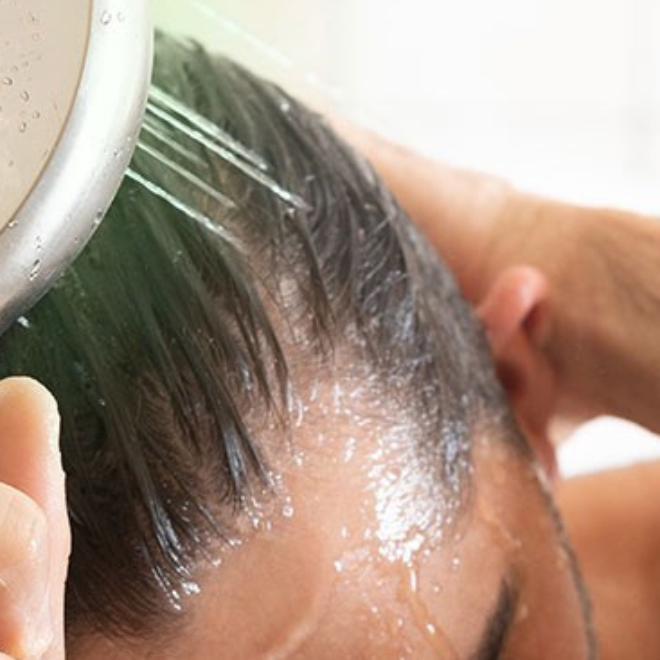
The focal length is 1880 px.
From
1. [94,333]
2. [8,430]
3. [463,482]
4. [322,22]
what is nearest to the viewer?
[8,430]

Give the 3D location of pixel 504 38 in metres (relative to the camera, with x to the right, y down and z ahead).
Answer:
(0.13, -0.21, 1.39)

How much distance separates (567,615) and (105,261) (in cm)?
21

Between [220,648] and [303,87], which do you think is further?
[303,87]

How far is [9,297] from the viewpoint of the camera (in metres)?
0.35

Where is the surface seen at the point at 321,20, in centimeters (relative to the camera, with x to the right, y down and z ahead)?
(-1, -21, 130)

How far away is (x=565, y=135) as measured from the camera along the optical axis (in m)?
1.42

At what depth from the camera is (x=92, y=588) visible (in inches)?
17.3

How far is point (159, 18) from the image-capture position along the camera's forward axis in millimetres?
492

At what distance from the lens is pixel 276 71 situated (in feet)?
2.01

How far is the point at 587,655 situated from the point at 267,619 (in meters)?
0.17

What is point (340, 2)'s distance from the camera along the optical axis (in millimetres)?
1315

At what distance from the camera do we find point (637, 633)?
76 cm

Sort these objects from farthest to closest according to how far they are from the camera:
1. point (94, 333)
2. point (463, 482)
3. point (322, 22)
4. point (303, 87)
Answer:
point (322, 22) → point (303, 87) → point (463, 482) → point (94, 333)

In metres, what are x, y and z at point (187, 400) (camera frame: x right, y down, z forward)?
(-0.03, 0.02, 0.45)

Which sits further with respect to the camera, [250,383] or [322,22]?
[322,22]

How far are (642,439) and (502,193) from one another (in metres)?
0.34

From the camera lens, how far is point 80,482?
1.45ft

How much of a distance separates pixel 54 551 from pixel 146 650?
0.11 m

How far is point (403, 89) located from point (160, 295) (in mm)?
947

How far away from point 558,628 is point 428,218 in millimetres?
192

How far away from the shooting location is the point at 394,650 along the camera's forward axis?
1.56ft
